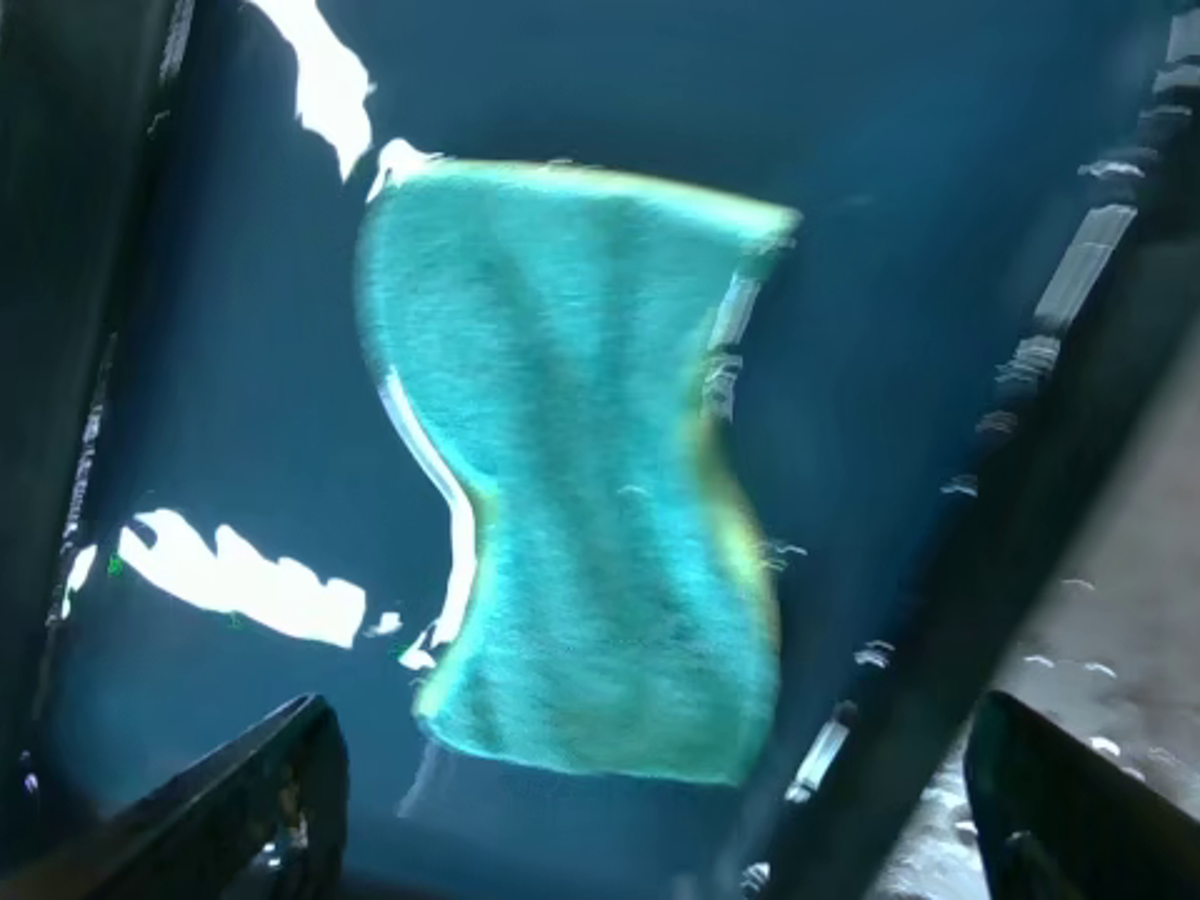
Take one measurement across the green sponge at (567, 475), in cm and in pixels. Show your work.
Real size ≈ 11.8 cm
Opposite edges: (557, 770), (579, 168)
Size in pixels = √((579 − 557)² + (770 − 168)²) = 602 px
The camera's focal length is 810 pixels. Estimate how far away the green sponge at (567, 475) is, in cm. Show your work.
Distance = focal length × real size ÷ size in pixels = 810 × 11.8 ÷ 602 = 15.9 cm
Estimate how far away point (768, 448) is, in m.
0.177
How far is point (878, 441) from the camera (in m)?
0.178
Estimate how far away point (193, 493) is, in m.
0.175
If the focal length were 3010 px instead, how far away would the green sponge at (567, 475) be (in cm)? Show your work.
Distance = focal length × real size ÷ size in pixels = 3010 × 11.8 ÷ 602 = 59.0 cm
